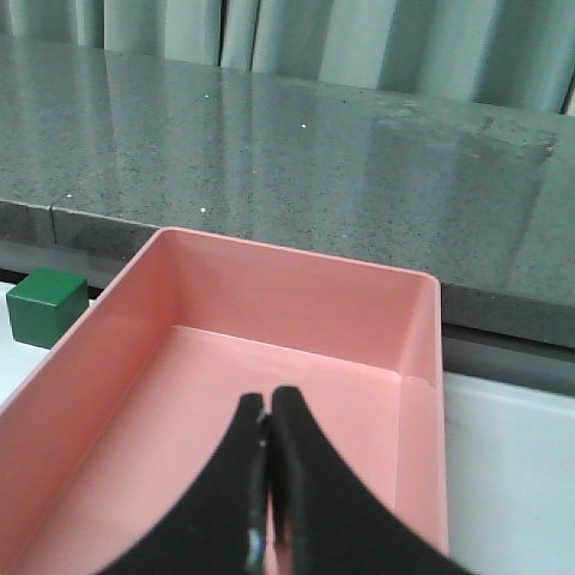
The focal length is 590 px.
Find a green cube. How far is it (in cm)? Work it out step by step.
Position in the image: (47, 302)
Edges: (13, 335), (74, 275)
Apparent span = √((74 - 13)² + (335 - 275)²) = 86 px
Real span ≈ 7.2 cm
Depth = focal length × real span / apparent span = 590 × 7.2 / 86 = 49.4 cm
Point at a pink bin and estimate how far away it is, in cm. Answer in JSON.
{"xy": [210, 318], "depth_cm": 54.3}
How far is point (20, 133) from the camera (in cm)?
69.2
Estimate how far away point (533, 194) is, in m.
0.682
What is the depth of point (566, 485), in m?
0.438
